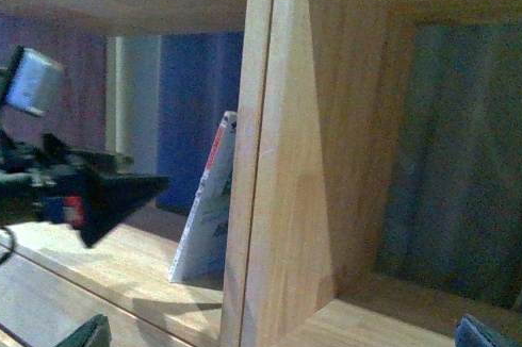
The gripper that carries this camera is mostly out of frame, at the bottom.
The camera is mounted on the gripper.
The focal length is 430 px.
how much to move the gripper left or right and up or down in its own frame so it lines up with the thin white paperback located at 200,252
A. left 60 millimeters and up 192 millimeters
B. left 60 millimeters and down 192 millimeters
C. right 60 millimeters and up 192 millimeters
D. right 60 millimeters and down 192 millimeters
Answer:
B
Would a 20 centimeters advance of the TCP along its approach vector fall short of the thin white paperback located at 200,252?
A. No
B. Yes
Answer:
B
